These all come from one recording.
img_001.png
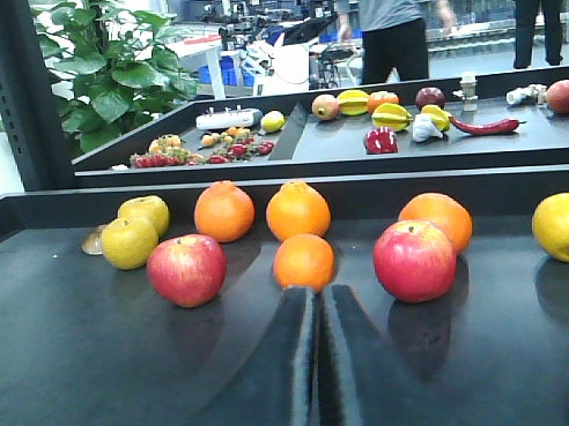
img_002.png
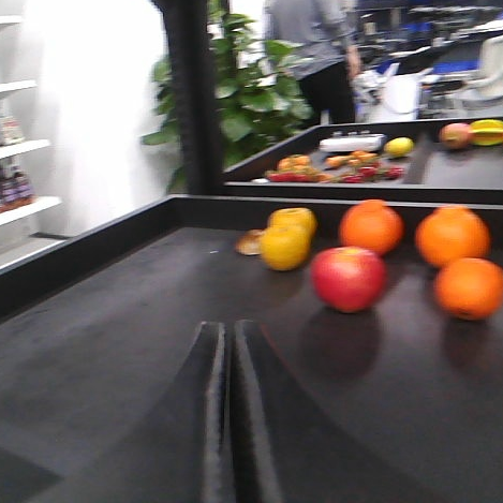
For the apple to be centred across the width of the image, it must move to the left.
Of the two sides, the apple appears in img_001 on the left.
